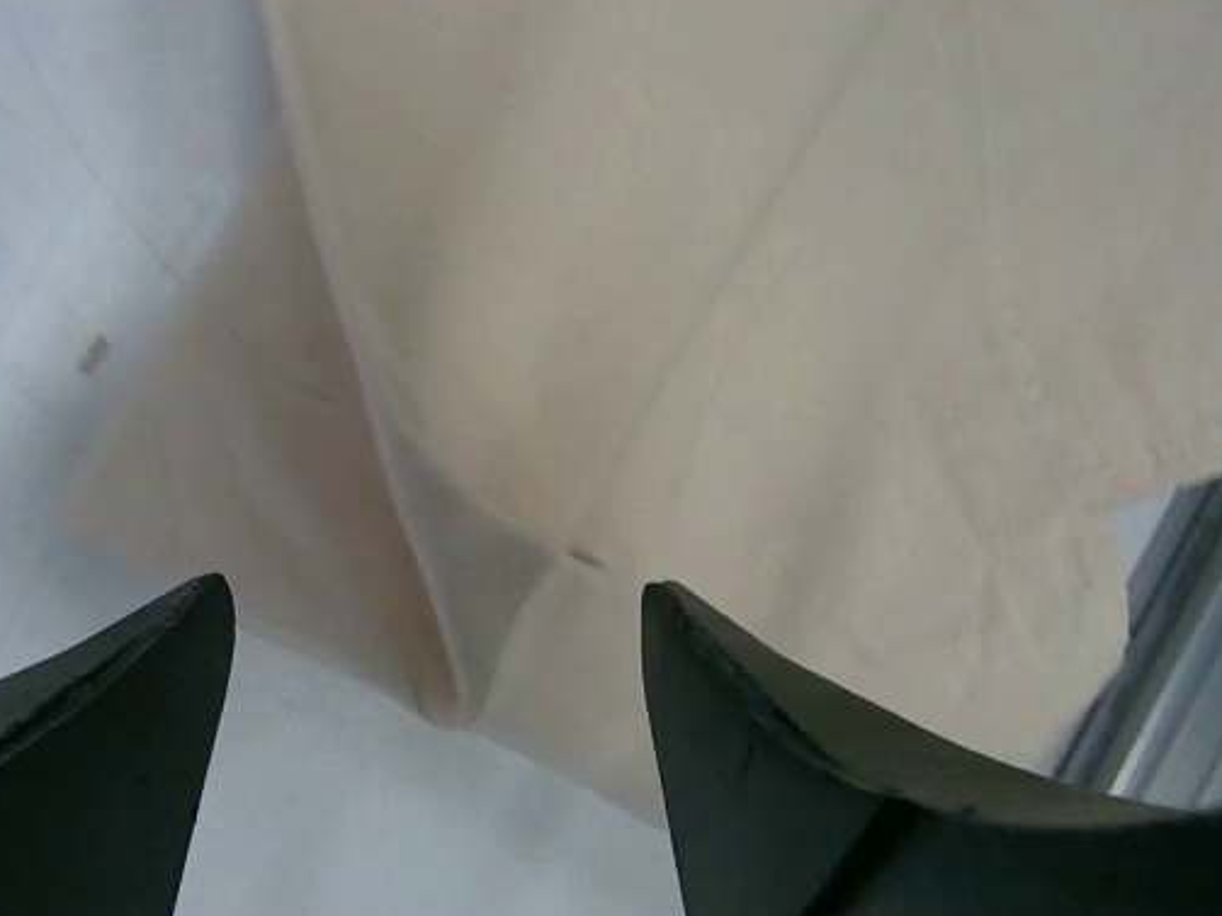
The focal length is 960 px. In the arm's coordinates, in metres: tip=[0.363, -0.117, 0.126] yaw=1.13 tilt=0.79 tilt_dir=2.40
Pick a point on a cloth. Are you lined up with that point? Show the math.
Cloth: pixel (776, 253)
Going straight down, the gripper lands at: (343, 500)
Gap right in the picture: about 0.103 m
Gap up in the picture: about 0.062 m
Picture right, in the arm's axes = (cos(yaw), sin(yaw)) = (cos(1.13), sin(1.13)) = (0.427, 0.904)
Picture up, in the arm's axes = (-sin(yaw), cos(yaw)) = (-0.904, 0.427)
Move = gap right * picture right + gap up * picture up = 0.103 * (0.427, 0.904) + 0.062 * (-0.904, 0.427) = (-0.012, 0.120) m
Goal = tip + move = (0.363, -0.117) + (-0.012, 0.120) = (0.351, 0.003) m
Length of the move = sqrt((-0.012)^2 + 0.120^2) = 0.121 m
Lined up (within 0.02 m)? 0.121 >= 0.02, so no
